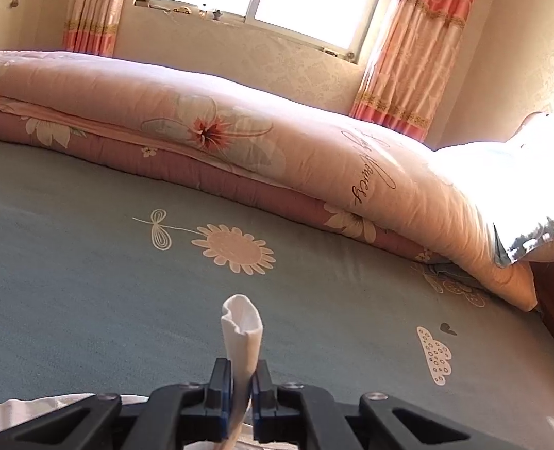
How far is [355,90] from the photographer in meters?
2.243

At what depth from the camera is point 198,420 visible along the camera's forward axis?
92mm

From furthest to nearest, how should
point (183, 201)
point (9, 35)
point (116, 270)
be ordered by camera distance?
point (9, 35) → point (183, 201) → point (116, 270)

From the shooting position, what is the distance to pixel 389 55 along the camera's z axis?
197.6cm

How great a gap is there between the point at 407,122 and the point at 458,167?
43.73 inches

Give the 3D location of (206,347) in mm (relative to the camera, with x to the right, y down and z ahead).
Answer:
(-86, 149, 450)

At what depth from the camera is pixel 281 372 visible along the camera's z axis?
0.455 metres

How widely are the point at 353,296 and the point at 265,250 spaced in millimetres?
180

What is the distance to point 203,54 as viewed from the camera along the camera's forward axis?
2152 millimetres

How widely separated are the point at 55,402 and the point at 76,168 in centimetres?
58.6

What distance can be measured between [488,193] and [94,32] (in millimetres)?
2207

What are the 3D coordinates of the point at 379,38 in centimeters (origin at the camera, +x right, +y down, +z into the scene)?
(59.9, -108.4, 198.4)

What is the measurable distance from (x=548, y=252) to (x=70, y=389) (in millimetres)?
1013

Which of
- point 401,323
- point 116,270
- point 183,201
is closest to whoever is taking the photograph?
point 116,270

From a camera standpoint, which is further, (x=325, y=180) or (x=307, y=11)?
(x=307, y=11)

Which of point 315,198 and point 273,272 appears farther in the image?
point 315,198

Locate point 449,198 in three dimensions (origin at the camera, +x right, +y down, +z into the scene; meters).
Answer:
(0.405, -0.072, 0.840)

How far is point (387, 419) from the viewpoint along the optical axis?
0.076 m

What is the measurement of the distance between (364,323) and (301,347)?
146 millimetres

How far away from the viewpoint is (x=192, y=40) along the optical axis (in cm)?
211.4

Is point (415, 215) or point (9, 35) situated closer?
point (415, 215)

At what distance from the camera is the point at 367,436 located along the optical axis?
79 millimetres

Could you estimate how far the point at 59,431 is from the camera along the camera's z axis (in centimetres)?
6.7
